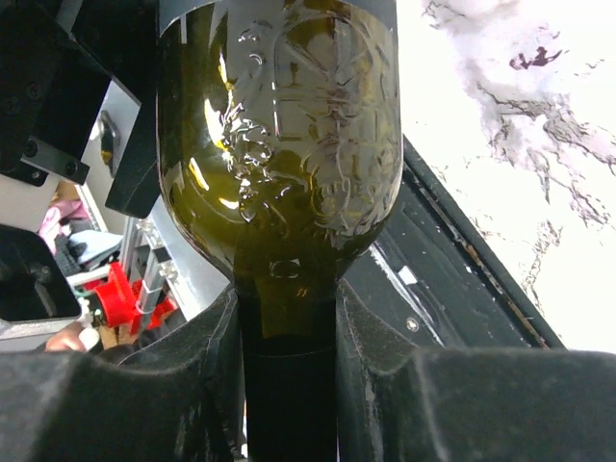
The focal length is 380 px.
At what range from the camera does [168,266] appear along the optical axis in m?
0.733

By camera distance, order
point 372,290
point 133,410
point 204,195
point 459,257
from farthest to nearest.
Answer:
point 372,290
point 459,257
point 204,195
point 133,410

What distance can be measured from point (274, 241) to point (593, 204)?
19.6 cm

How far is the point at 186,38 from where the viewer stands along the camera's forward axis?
3.94 inches

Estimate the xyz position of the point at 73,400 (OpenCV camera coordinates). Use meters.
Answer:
(-0.026, 0.018, 0.040)

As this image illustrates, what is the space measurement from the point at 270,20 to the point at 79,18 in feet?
0.260

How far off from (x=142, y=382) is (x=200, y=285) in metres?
0.637

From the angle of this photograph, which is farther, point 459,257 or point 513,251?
point 459,257

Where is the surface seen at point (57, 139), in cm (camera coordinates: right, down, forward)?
(-9.9, -3.7, 14.5)

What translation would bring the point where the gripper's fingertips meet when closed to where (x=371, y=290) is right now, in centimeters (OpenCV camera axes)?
(6.1, 3.3, 20.0)

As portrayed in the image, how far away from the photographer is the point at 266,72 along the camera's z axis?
0.094 m

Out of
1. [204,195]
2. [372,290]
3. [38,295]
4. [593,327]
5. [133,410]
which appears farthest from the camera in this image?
[372,290]

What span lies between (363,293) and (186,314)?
502 millimetres

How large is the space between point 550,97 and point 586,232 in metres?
0.078

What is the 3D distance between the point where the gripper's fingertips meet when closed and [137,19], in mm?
124

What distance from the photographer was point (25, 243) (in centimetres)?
13.8

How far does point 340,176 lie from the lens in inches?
3.97

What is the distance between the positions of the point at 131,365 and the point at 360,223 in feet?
0.221

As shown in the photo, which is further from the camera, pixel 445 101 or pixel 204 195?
pixel 445 101

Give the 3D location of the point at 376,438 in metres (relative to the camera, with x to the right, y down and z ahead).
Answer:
(0.011, 0.035, 0.064)

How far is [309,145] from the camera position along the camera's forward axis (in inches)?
3.85

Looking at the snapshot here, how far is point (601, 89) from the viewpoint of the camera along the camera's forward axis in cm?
19.0

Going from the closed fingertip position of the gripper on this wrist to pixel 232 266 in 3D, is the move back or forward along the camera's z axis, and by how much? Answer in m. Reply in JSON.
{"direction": "back", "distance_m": 0.040}

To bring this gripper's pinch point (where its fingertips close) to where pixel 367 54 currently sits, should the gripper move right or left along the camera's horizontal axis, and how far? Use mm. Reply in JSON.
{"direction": "right", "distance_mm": 21}

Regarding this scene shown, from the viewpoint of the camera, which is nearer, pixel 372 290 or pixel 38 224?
pixel 38 224

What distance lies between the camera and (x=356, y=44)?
0.098 m

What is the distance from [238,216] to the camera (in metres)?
0.101
